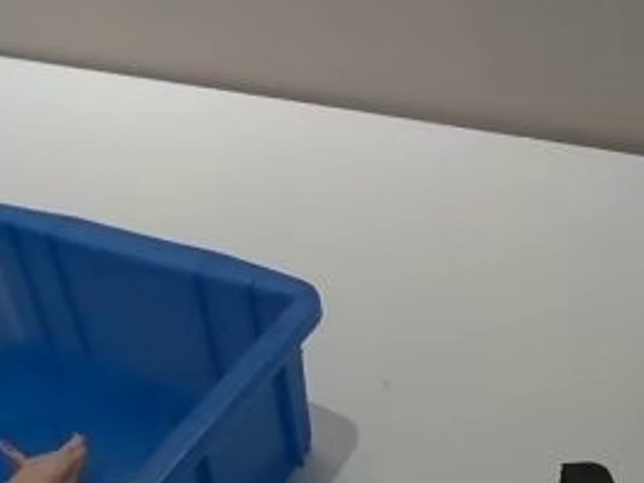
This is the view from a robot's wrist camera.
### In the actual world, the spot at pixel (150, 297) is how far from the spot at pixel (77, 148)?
Roughly 0.252 m

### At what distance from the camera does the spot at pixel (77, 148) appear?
Roughly 0.605 m

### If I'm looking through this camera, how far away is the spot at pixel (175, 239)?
Roughly 0.513 m

